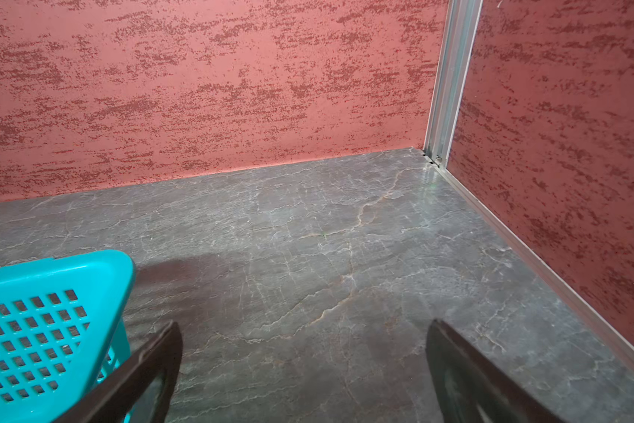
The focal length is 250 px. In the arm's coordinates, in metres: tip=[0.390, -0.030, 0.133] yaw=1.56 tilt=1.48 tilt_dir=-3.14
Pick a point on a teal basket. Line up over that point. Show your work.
Teal basket: pixel (8, 383)
Where the gripper would land: below the picture
Error right in the picture ≈ -0.231 m
Error up in the picture ≈ 0.037 m
Picture right, in the arm's axes = (cos(yaw), sin(yaw)) = (cos(1.56), sin(1.56)) = (0.011, 1.000)
Picture up, in the arm's axes = (-sin(yaw), cos(yaw)) = (-1.000, 0.011)
Move = error right × picture right + error up × picture up = -0.231 × (0.011, 1.000) + 0.037 × (-1.000, 0.011) = (-0.040, -0.231) m
New position = tip + move = (0.390, -0.030) + (-0.040, -0.231) = (0.350, -0.261) m
Length of the move = √((-0.040)² + (-0.231)²) = 0.234 m
Lined up before moving (within 0.02 m)? 0.234 ≥ 0.02, so no
